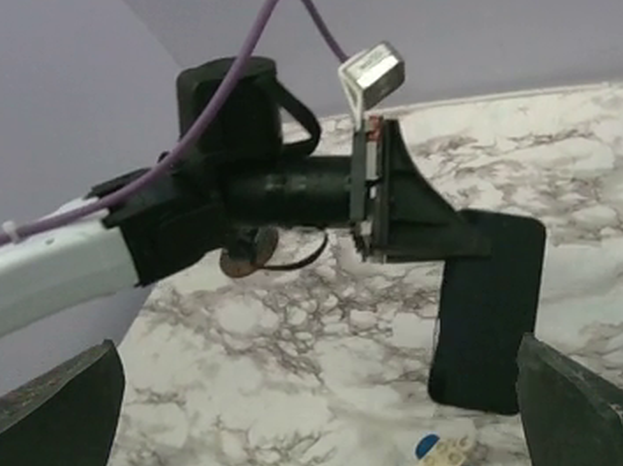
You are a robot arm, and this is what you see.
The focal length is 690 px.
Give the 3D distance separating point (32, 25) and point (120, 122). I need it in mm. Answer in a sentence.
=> A string stretched from point (32, 25) to point (120, 122) would measure 173 mm.
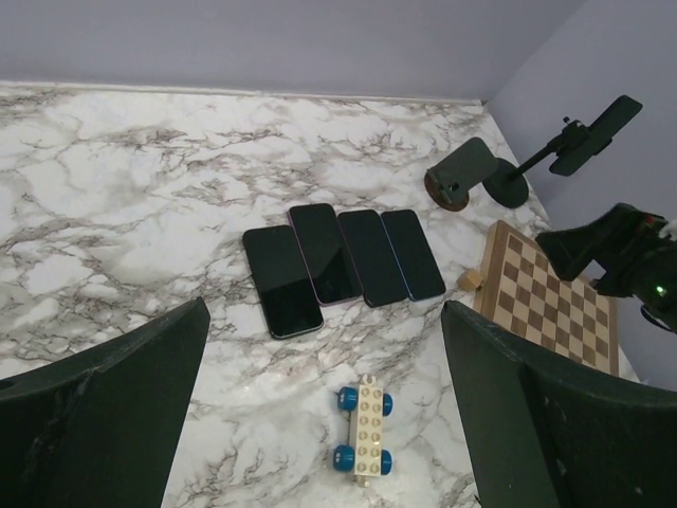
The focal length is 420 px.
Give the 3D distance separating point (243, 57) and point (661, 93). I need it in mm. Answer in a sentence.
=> A string stretched from point (243, 57) to point (661, 93) would measure 679 mm.
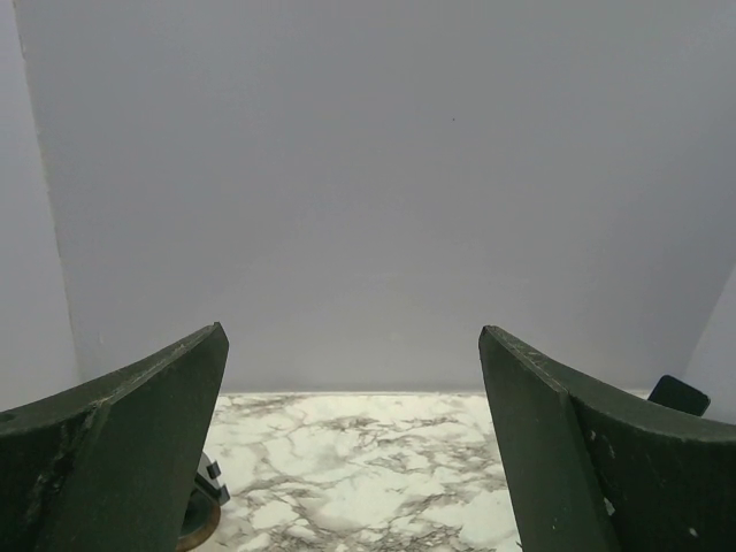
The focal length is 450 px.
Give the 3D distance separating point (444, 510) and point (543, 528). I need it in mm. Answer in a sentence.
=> A string stretched from point (444, 510) to point (543, 528) would measure 584 mm.
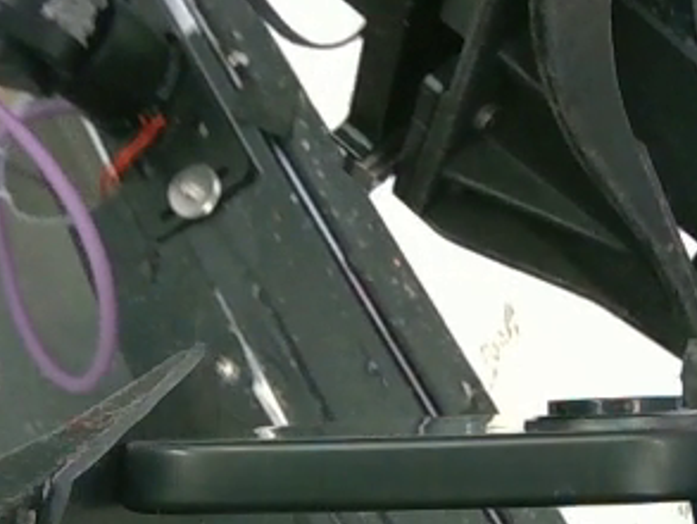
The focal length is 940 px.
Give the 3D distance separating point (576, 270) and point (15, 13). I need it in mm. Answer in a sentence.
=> A string stretched from point (576, 270) to point (15, 13) would measure 310 mm.
